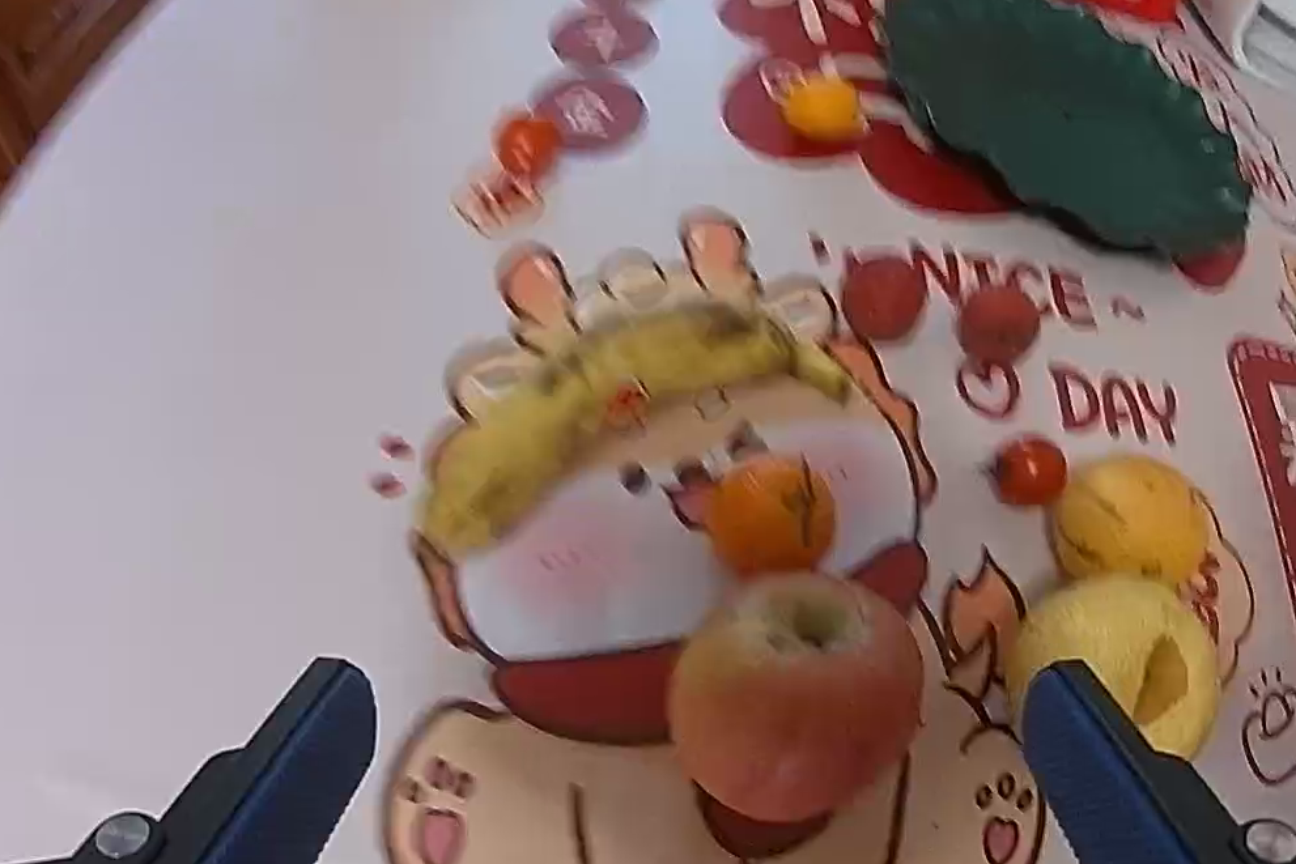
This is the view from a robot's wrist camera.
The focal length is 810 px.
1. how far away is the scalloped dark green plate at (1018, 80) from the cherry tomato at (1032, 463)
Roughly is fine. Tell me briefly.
Estimated: 11 inches.
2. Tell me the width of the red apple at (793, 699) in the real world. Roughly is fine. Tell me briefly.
roughly 3 inches
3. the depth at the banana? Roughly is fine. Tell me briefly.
Around 9 inches.
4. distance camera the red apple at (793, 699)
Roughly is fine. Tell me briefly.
7 inches.
